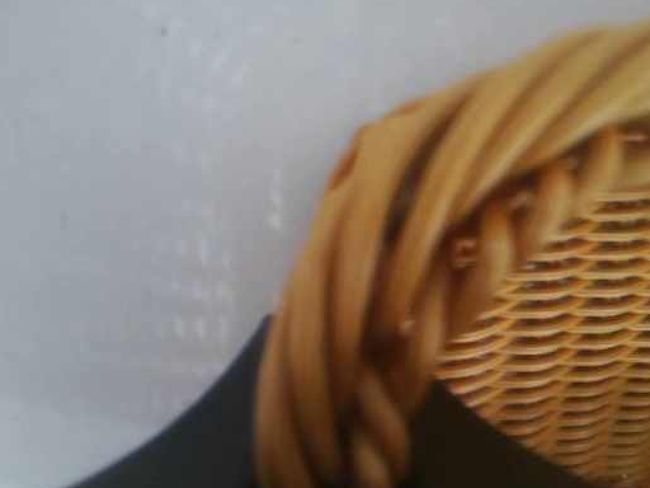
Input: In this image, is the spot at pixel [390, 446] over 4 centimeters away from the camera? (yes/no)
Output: yes
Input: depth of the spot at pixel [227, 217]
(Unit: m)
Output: 0.162 meters
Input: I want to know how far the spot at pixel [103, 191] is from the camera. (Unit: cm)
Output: 15.0 centimeters
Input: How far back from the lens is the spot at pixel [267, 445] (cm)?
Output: 7.7 centimeters
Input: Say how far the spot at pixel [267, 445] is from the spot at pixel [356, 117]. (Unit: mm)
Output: 101 millimeters
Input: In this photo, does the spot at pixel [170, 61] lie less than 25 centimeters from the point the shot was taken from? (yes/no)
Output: yes
